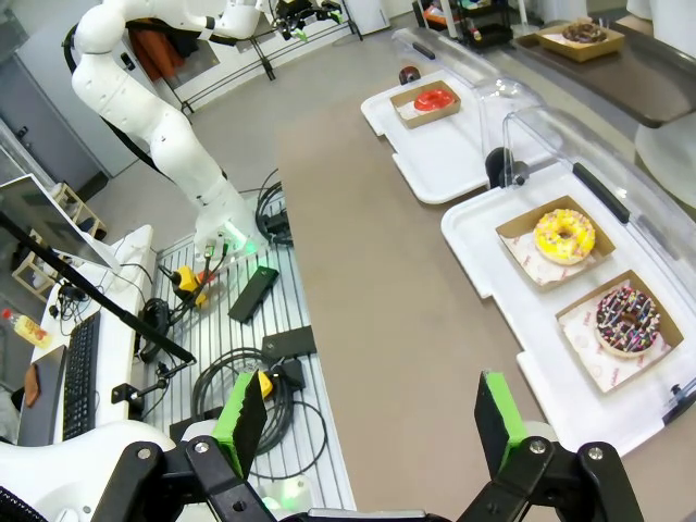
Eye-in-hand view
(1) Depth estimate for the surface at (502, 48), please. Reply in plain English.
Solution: From the lens, the surface at (502, 48) is about 266 centimetres away.
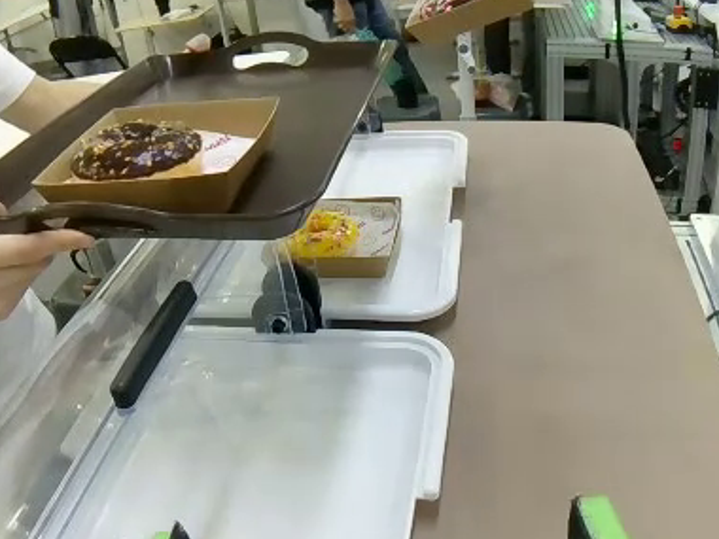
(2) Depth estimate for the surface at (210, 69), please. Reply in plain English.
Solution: From the lens, the surface at (210, 69) is about 76 centimetres away.
